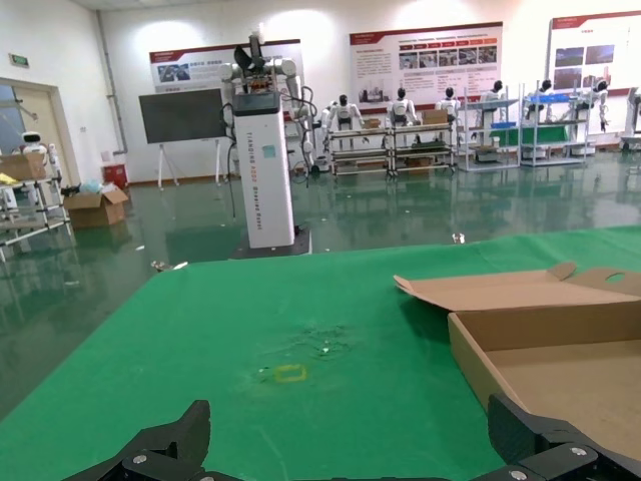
How far off is the point at (243, 27) from whoever took this picture? Give it in meters.
=> 6.23 m
At what distance from the camera does the point at (207, 301) appear? Give it in meters.
=> 0.71 m
Verify: the point at (412, 40) has smaller depth from the camera than the point at (342, 354). True or false?
=> false
